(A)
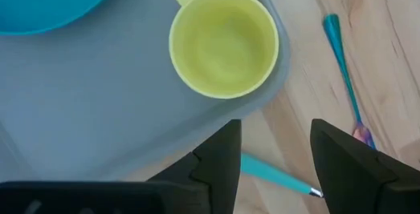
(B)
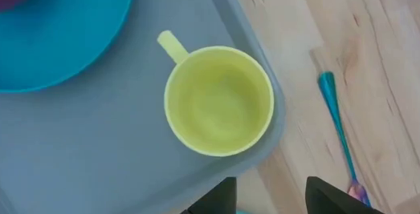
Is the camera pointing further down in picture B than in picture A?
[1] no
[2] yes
[1] no

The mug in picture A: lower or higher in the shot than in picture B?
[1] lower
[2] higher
[2] higher

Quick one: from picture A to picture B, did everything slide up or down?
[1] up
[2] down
[2] down

